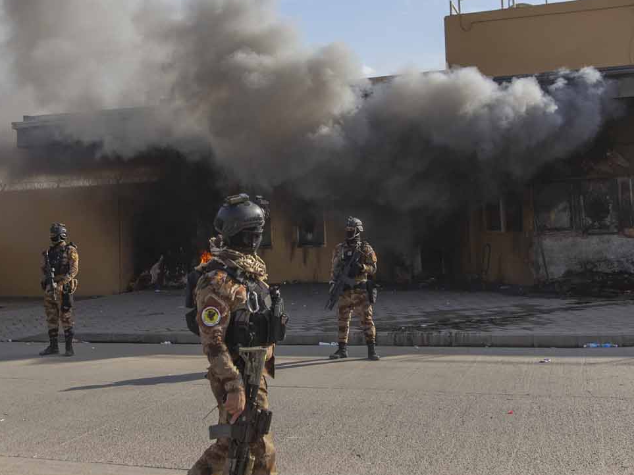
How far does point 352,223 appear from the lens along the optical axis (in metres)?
8.46

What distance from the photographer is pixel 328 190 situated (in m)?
15.2

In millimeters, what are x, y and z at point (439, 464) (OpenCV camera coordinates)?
(669, 1254, 4361)

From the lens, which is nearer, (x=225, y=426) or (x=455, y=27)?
(x=225, y=426)

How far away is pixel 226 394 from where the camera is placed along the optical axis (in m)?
3.10

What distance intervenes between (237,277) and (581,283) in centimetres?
1280

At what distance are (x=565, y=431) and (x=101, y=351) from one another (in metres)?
6.24

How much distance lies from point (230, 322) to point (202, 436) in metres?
2.10

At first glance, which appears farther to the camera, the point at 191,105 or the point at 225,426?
the point at 191,105

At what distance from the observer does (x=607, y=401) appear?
5850 mm

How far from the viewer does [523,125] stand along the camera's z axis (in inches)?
535

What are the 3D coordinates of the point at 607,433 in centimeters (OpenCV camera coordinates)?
(179, 121, 495)

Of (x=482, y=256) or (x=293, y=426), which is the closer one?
(x=293, y=426)

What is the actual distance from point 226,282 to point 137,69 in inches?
495

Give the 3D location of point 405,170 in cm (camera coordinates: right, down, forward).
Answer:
(163, -126, 1464)

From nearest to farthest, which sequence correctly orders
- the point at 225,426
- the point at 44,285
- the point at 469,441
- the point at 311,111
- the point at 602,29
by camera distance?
1. the point at 225,426
2. the point at 469,441
3. the point at 44,285
4. the point at 311,111
5. the point at 602,29

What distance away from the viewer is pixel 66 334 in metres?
9.13

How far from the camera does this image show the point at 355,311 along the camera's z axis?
27.7 feet

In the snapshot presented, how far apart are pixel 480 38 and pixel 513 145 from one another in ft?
18.4

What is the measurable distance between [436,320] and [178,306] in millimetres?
5275

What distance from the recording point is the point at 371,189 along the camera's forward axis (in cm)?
1511

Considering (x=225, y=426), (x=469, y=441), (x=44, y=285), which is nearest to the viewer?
(x=225, y=426)

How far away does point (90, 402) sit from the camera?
617cm
